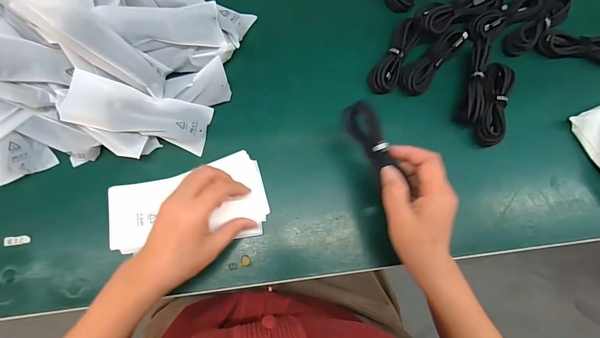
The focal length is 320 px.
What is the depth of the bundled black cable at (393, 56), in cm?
41.3
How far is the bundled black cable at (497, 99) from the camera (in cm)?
39.5
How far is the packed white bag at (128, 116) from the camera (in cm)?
36.8
